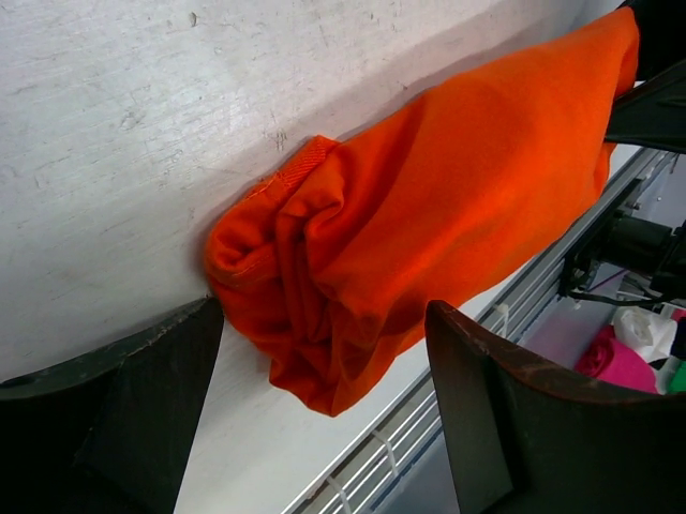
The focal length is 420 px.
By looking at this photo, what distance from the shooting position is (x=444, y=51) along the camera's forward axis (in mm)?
186

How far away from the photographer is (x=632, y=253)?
48.0 cm

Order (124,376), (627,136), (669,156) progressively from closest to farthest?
(124,376), (627,136), (669,156)

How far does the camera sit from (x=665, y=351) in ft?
2.592

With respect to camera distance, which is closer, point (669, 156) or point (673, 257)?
point (673, 257)

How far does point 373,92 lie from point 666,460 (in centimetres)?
15.2

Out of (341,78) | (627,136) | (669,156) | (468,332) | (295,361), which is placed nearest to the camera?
(468,332)

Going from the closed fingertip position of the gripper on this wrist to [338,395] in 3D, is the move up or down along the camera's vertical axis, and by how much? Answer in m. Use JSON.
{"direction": "down", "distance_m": 0.034}

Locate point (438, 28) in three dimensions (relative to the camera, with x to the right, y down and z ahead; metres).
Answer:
(0.044, -0.099, 0.178)

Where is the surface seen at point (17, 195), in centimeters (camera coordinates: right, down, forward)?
(-7.6, -1.6, 9.9)

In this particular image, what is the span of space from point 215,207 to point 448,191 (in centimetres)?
7.6

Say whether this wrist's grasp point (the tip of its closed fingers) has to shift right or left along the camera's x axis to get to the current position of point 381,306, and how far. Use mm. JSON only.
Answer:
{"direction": "right", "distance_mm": 19}

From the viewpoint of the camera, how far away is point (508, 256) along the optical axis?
0.168 meters

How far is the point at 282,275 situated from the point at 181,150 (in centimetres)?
5.4

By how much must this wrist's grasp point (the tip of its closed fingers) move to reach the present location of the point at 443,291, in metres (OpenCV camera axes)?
(0.044, -0.006, 0.003)

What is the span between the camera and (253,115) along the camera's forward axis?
0.134 m

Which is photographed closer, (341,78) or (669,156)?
(341,78)

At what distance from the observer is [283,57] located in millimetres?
134

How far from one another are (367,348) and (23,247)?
3.94 inches

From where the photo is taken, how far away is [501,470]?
7.9cm

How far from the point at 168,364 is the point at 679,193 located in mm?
881

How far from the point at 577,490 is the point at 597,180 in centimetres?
20.6

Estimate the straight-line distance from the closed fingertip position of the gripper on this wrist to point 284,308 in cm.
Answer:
1.9

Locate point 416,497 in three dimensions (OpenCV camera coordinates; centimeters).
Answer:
(8.1, 23.4, 41.4)

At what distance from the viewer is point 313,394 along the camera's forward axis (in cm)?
17.1

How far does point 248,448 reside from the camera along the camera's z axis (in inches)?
7.81

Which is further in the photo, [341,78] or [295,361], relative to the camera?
[295,361]
